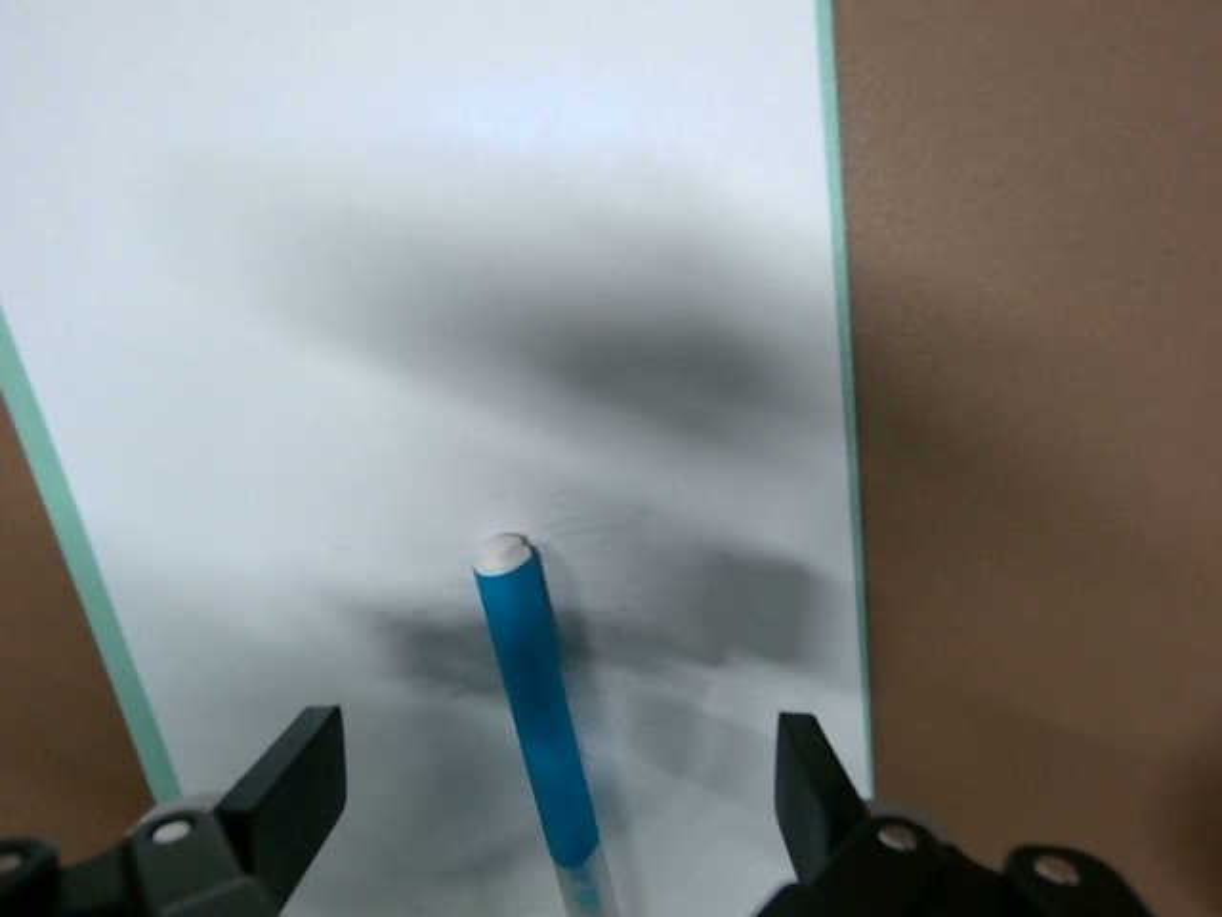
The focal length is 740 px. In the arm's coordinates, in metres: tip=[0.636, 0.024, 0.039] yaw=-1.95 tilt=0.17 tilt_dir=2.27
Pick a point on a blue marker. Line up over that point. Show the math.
Blue marker: at (510, 583)
Spot straight below the gripper: (586, 639)
Error right in the picture: about -0.017 m
Error up in the picture: about 0.022 m
Picture right, in the arm's axes = (cos(yaw), sin(yaw)) = (cos(-1.95), sin(-1.95)) = (-0.370, -0.929)
Picture up, in the arm's axes = (-sin(yaw), cos(yaw)) = (0.929, -0.370)
Move = error right * picture right + error up * picture up = -0.017 * (-0.370, -0.929) + 0.022 * (0.929, -0.370) = (0.027, 0.008) m
New position = tip + move = (0.636, 0.024) + (0.027, 0.008) = (0.663, 0.032) m
Distance to move = sqrt(0.027^2 + 0.008^2) = 0.028 m
Lined up already (within 0.02 m)? 0.028 >= 0.02, so no
